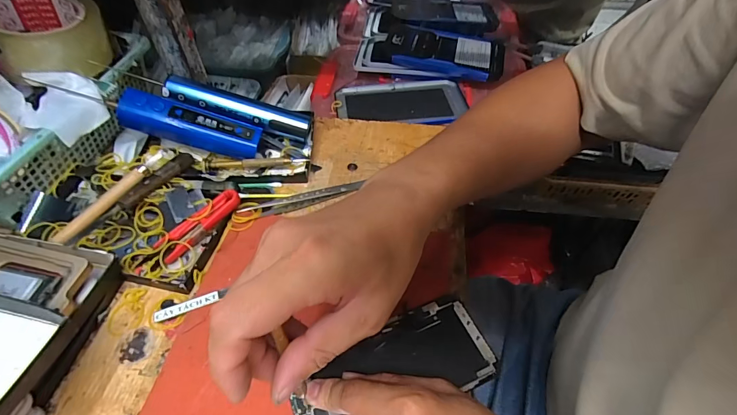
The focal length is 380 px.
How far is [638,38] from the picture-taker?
0.28 meters

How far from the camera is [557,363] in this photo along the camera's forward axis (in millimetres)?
379

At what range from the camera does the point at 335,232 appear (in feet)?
0.64

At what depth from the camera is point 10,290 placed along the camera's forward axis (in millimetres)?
280

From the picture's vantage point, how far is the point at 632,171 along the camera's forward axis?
20.81 inches

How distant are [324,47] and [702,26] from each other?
0.53m

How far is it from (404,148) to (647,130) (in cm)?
22.4

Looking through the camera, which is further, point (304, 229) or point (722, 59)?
point (722, 59)

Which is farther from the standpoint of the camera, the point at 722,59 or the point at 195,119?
the point at 195,119

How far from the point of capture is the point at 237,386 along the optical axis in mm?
174

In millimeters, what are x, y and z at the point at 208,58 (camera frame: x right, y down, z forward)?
(-292, -272, 708)

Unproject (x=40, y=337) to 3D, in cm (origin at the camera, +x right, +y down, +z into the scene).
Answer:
(-20.3, 8.0, 24.2)

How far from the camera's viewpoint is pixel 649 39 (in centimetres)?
26.9

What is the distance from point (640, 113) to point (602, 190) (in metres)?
0.31

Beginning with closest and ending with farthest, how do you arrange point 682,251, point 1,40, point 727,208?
point 727,208 → point 682,251 → point 1,40

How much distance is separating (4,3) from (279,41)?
425 mm

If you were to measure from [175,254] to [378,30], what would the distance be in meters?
0.47

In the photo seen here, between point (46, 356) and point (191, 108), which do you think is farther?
point (191, 108)

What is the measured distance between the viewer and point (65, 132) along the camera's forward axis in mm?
349

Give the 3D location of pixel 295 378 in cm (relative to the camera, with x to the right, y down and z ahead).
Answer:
(-3.7, 8.6, 19.6)

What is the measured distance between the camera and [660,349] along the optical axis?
25.7 centimetres

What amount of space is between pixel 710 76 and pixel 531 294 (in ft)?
1.02

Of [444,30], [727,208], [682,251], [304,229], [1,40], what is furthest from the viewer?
[444,30]
